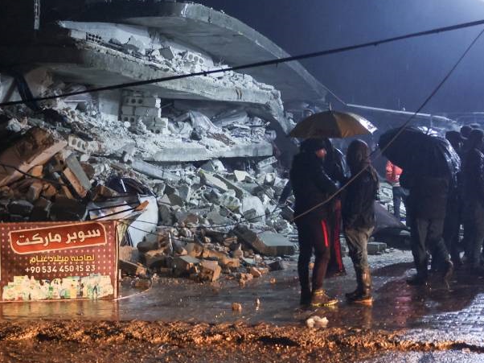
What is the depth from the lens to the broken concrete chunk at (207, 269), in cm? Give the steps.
Edge pixels: (195, 271), (221, 271)
Actual span across the view ≈ 34.3 cm
Span in pixels = 221 − 195 = 26 px
Focal length ≈ 740 px
Distance = focal length × actual span ÷ span in pixels = 740 × 34.3 ÷ 26 = 976.2 cm
